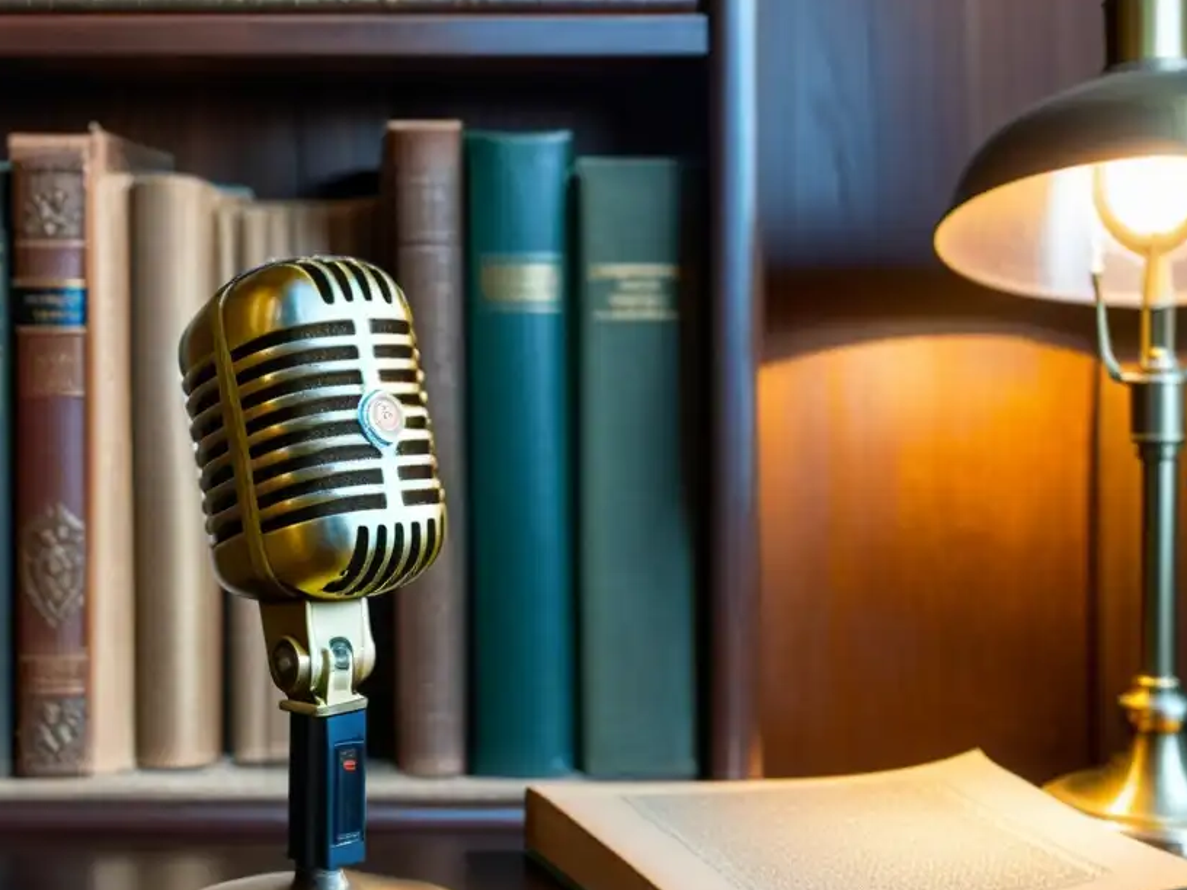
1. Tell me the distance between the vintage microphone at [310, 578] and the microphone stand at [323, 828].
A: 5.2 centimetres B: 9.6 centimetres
B
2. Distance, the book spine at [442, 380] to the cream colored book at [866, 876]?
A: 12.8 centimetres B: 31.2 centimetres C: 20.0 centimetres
B
